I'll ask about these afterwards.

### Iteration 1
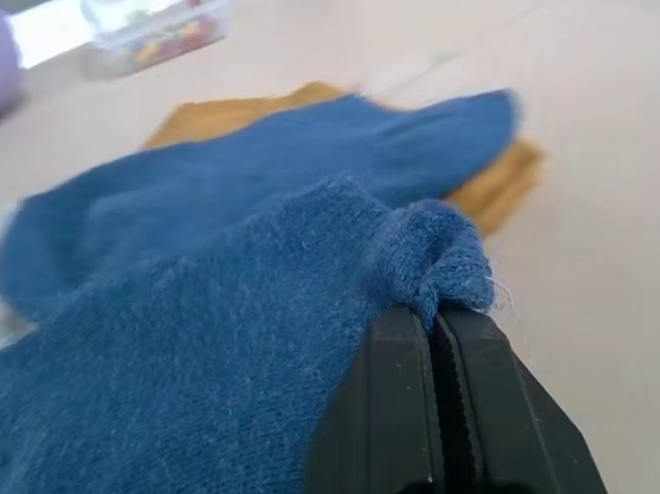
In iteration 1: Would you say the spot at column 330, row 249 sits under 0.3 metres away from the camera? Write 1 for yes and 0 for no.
1
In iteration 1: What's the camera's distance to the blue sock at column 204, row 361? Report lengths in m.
0.117 metres

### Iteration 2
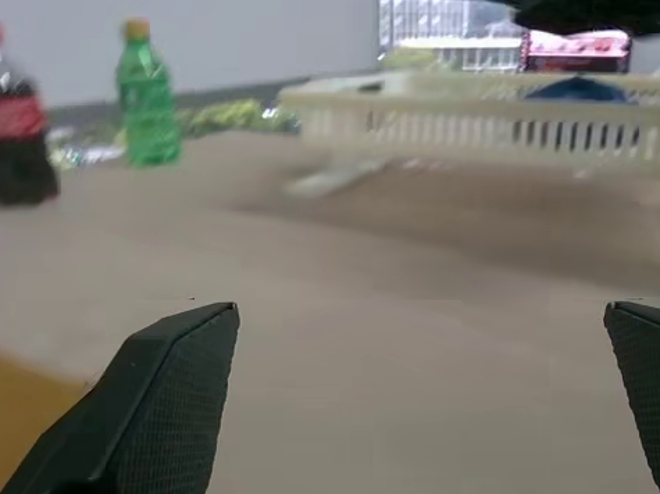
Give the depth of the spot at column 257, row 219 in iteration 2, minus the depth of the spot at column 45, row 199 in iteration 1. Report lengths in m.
0.236 metres
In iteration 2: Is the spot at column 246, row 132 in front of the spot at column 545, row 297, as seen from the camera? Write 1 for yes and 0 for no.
0
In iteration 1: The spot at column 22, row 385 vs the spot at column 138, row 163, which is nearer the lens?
the spot at column 22, row 385
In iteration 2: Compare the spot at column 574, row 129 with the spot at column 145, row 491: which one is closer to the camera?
the spot at column 145, row 491
